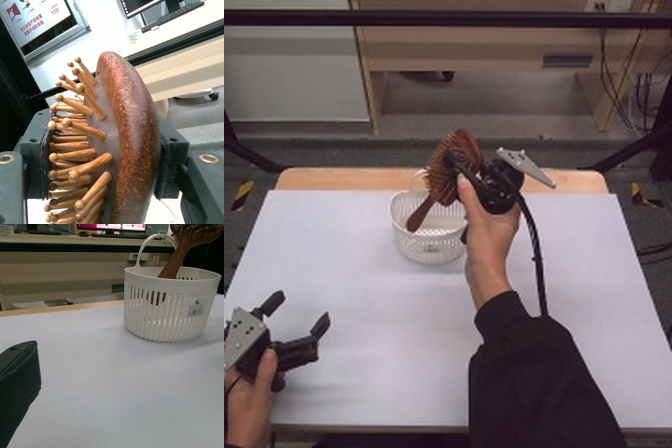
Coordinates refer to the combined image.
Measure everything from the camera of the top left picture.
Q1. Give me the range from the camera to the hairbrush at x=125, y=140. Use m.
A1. 0.070 m.

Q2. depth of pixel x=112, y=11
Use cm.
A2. 131.7 cm.

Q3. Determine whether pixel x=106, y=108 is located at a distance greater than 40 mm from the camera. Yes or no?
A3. Yes.

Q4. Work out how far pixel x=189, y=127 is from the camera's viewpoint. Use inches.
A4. 61.3 in.

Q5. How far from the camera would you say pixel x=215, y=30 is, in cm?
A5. 82.6 cm.

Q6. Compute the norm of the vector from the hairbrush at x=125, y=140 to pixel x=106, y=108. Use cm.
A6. 2.6 cm.

